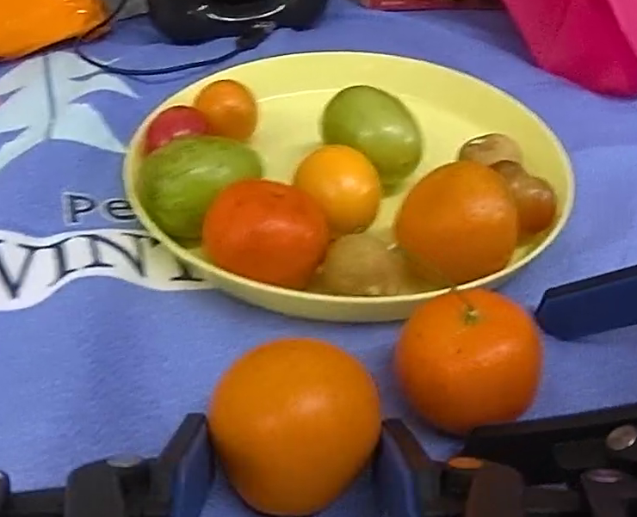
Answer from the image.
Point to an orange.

column 293, row 424

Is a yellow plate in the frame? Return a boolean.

true

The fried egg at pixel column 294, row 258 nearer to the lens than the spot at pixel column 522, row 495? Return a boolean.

can't see any fried egg

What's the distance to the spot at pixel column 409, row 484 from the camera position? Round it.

11 cm

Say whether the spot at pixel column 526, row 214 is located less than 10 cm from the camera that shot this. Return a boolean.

false

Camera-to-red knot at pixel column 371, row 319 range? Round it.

not found

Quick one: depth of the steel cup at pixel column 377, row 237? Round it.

not in this picture

